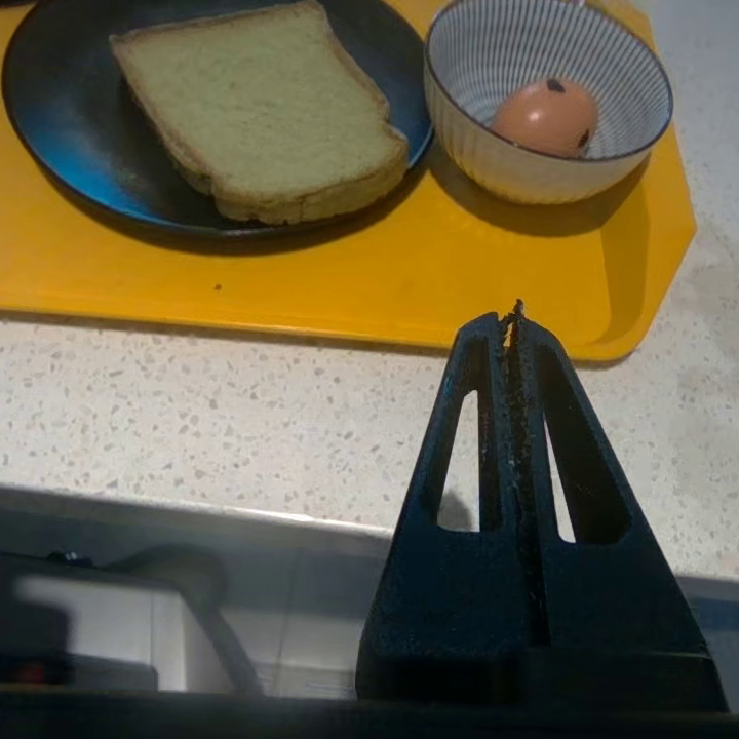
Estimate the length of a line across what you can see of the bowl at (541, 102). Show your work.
Real size ≈ 11.8 cm
Edge pixels: (427, 102), (671, 102)
Size in the image = 671 - 427 = 244 px
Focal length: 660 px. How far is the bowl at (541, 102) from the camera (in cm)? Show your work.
Distance = focal length * real size / size in the image = 660 * 11.8 / 244 = 31.9 cm
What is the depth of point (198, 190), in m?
0.28
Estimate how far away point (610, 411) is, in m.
0.30
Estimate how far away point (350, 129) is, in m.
0.30
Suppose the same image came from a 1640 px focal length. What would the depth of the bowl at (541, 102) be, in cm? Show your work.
Distance = focal length * real size / size in the image = 1640 * 11.8 / 244 = 79.3 cm
